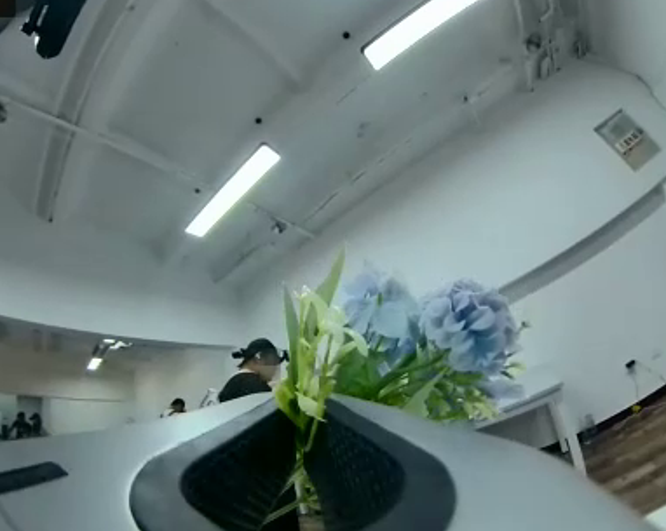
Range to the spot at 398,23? 1.28 m.
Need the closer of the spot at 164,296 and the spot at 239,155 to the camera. The spot at 239,155.
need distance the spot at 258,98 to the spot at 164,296 2.61 m.
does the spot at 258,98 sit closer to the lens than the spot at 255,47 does No.
